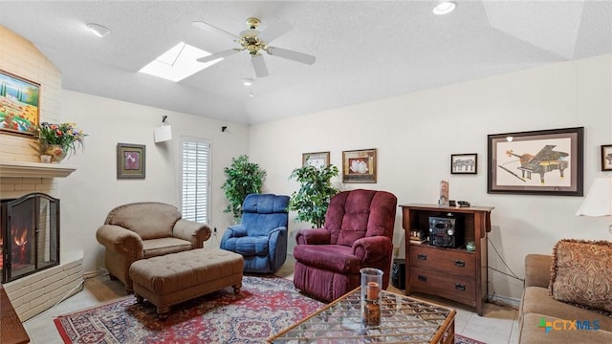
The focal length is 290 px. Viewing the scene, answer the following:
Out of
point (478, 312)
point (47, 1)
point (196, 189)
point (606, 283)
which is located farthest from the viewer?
point (196, 189)

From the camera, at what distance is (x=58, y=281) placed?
294 cm

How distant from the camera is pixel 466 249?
284 centimetres

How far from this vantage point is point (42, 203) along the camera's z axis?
3023 millimetres

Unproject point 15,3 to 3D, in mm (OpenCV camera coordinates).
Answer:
(-2235, -1300, 2213)

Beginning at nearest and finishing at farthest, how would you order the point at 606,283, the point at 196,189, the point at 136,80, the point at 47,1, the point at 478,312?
the point at 606,283 → the point at 47,1 → the point at 478,312 → the point at 136,80 → the point at 196,189

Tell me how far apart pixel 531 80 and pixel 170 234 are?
4.69 meters

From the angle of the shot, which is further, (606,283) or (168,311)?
(168,311)

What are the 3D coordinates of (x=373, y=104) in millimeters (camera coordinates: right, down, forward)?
(938, -938, 4000)

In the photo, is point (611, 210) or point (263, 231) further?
point (263, 231)

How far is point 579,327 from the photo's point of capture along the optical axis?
5.24ft

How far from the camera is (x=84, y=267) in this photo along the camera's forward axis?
144 inches

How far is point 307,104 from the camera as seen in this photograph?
4.47m

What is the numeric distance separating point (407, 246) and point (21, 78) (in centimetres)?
424

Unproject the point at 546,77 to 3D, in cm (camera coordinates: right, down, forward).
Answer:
(235, -92, 280)

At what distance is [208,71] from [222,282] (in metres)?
2.50

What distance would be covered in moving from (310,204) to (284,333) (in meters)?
2.48

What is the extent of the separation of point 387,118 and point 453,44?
1299 mm

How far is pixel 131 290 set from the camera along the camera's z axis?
3139 millimetres

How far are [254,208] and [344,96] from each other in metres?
2.17

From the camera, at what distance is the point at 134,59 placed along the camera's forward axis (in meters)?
3.20

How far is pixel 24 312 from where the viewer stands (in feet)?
8.33
